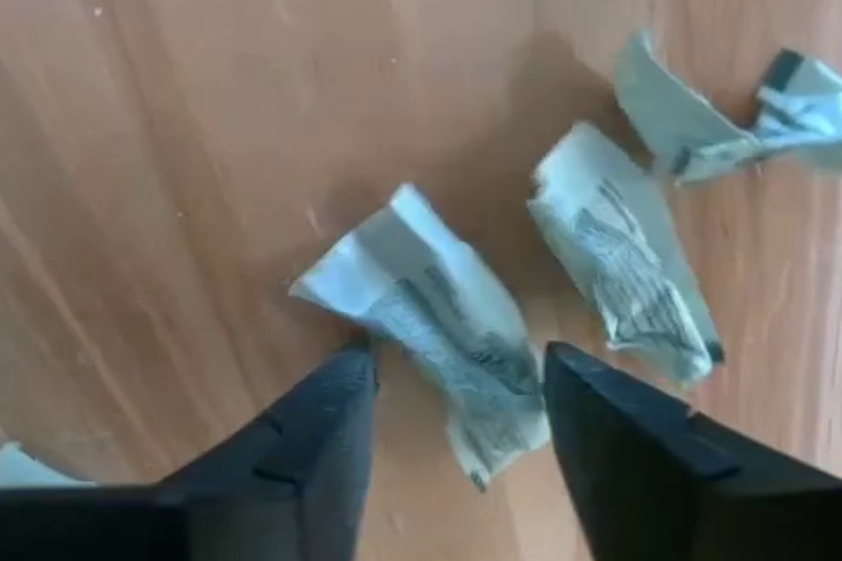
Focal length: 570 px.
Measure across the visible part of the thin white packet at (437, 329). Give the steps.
True size ≈ 5.4 cm
Endpoints: (347, 235), (544, 442)
Size in pixels = √((544 - 347)² + (442 - 235)²) = 286 px
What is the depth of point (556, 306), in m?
0.108
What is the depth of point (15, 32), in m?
0.081
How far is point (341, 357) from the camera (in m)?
0.098
